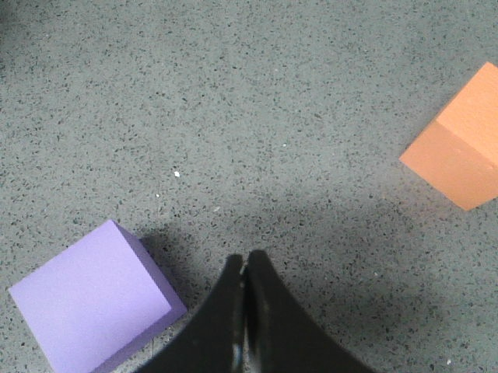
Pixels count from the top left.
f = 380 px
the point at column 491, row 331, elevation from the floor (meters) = 0.000
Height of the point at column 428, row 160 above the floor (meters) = 0.024
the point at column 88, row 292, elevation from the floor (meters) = 0.060
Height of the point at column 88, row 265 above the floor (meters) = 0.060
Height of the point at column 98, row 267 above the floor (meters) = 0.060
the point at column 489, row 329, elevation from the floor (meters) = 0.000
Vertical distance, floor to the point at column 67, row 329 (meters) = 0.060
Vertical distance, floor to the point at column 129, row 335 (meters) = 0.060
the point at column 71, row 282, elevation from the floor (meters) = 0.060
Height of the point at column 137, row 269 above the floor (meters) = 0.060
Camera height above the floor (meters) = 0.266
